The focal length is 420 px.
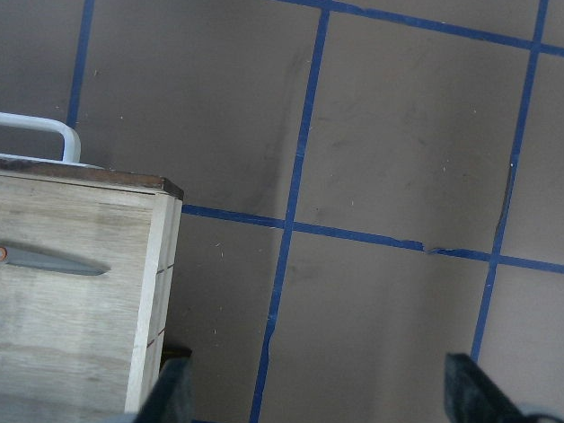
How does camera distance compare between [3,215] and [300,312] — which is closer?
[3,215]

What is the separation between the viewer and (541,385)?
0.486 m

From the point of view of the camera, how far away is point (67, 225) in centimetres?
33.4

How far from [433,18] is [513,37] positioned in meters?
0.092

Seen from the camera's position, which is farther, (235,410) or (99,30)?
(235,410)

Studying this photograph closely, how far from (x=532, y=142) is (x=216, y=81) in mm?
354

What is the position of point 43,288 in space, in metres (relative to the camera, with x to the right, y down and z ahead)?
(-0.190, 0.062, 0.331)

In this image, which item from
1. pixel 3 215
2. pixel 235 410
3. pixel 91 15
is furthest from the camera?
pixel 235 410

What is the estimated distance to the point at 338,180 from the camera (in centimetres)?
45.5

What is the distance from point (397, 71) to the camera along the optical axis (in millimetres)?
450

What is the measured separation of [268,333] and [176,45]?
325 mm

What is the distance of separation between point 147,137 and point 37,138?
4.50 inches

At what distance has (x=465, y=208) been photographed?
465 millimetres

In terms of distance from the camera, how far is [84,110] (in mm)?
436

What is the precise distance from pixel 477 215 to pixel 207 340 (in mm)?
331

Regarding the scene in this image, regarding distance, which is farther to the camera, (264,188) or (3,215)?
(264,188)

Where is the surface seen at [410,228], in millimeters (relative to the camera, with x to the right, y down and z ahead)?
(143, 19, 464)

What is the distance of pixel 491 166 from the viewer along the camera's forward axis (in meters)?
0.463

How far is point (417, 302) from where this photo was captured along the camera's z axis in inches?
18.51

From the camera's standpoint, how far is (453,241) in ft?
1.533

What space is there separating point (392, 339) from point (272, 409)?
0.157 meters

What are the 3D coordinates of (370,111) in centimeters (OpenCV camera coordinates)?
(9.6, -10.8, 45.2)

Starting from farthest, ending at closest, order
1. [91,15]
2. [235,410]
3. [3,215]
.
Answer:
[235,410], [91,15], [3,215]
